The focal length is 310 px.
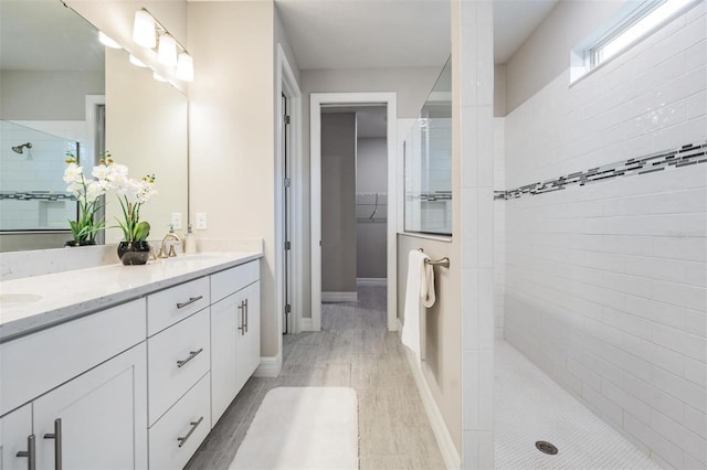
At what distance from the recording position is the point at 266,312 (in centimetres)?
216

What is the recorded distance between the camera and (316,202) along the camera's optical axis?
3119 mm

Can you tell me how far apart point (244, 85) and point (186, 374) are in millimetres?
1857

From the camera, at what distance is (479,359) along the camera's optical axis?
1143 millimetres

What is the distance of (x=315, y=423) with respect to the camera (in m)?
1.59

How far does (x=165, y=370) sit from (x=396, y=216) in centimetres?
242

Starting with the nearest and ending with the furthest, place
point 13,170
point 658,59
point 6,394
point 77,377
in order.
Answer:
point 6,394
point 77,377
point 13,170
point 658,59

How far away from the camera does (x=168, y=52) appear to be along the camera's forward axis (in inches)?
74.7

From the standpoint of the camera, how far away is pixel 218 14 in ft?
7.06

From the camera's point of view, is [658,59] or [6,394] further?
[658,59]

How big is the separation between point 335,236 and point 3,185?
11.5 feet

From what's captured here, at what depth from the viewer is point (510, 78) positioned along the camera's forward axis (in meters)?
2.91

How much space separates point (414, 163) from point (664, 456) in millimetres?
2109

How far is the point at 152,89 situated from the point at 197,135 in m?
0.37

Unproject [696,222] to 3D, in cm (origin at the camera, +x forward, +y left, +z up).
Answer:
(124, -138, 5)

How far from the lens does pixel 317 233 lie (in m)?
3.13

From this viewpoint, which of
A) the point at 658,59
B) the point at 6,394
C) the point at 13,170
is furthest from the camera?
the point at 658,59

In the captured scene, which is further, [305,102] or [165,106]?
[305,102]

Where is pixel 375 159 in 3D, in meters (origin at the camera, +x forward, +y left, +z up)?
(5.70, -0.40, 1.40)

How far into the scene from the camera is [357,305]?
4.26m

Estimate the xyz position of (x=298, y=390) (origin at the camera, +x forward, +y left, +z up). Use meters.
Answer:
(1.93, 0.34, -0.97)

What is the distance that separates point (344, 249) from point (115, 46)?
3315 millimetres
